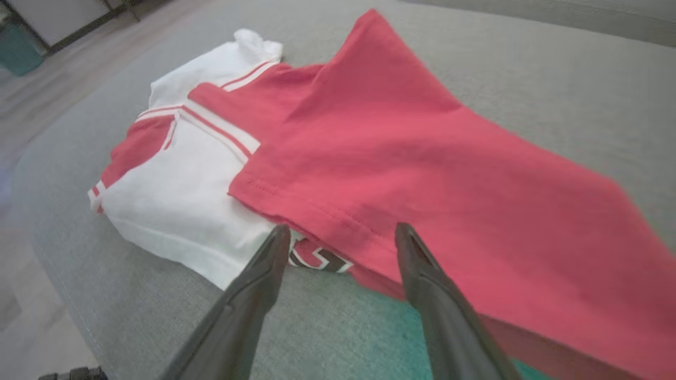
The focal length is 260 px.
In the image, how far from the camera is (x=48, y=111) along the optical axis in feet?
3.82

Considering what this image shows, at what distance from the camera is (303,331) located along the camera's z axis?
0.440 feet

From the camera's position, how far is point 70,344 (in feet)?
0.57

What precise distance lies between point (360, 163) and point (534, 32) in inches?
9.30

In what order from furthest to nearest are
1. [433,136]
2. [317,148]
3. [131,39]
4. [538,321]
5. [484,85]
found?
[131,39]
[484,85]
[317,148]
[433,136]
[538,321]

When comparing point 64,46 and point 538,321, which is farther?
point 64,46

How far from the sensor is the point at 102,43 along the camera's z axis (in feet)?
4.83

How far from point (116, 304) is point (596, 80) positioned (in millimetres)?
376

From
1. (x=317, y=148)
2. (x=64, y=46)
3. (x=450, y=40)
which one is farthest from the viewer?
(x=64, y=46)

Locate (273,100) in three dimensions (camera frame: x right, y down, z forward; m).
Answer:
(-0.051, -0.087, 0.203)

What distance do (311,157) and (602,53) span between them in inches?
10.13

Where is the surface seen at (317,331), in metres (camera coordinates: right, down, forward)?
(-0.011, 0.062, 0.132)

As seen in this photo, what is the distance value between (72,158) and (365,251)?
1.074ft

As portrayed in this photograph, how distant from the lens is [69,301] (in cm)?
18.8

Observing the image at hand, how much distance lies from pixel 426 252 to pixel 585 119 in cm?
16.4

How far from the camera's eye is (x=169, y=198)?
161 millimetres

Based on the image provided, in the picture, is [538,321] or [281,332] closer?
[538,321]

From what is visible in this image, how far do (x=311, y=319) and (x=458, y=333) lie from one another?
0.09 meters

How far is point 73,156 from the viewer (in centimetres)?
25.9

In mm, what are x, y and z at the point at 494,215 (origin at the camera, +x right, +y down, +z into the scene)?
(70, 2, 116)

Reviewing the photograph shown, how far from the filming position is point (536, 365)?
10.0 centimetres

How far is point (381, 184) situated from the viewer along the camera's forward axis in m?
0.13

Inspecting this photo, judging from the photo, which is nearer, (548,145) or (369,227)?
(369,227)
